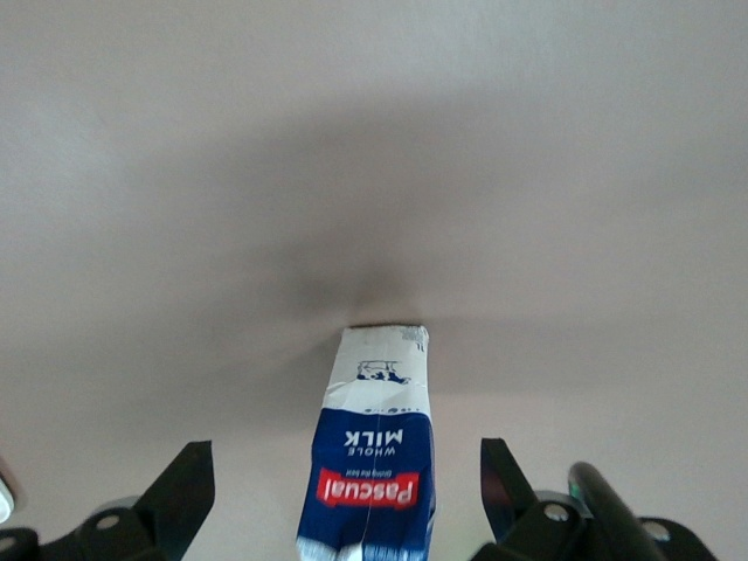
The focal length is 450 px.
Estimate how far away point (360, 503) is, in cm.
21.8
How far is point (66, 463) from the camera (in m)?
0.490
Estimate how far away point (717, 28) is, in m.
0.288
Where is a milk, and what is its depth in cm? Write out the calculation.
Pixel: (374, 468)
Opposite edges: (312, 441), (433, 441)
Span in pixels = 433 - 312 = 121 px
Physical span ≈ 6.8 cm
Distance from the camera = focal length * physical span / span in pixels = 450 * 6.8 / 121 = 25.3 cm
